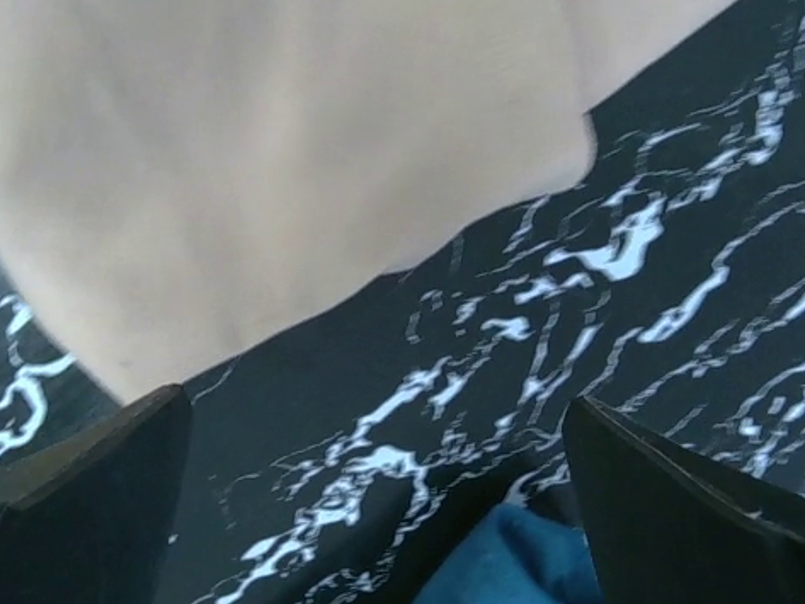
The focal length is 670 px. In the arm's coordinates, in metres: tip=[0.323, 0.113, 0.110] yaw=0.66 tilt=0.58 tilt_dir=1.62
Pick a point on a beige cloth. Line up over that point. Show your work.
Beige cloth: pixel (208, 116)
Where the gripper would land: (291, 297)
Gap right in the image ≈ -0.019 m
Gap up in the image ≈ 0.057 m
Image right, in the arm's axes = (cos(yaw), sin(yaw)) = (cos(0.66), sin(0.66)) = (0.790, 0.613)
Image up, in the arm's axes = (-sin(yaw), cos(yaw)) = (-0.613, 0.790)
Move = gap right · image right + gap up · image up = -0.019 · (0.790, 0.613) + 0.057 · (-0.613, 0.790) = (-0.050, 0.033) m
New position = tip + move = (0.323, 0.113) + (-0.050, 0.033) = (0.273, 0.146) m
Distance to move = √((-0.050)² + 0.033²) = 0.060 m
Lined up to begin with (within 0.02 m)? 0.060 ≥ 0.02, so no
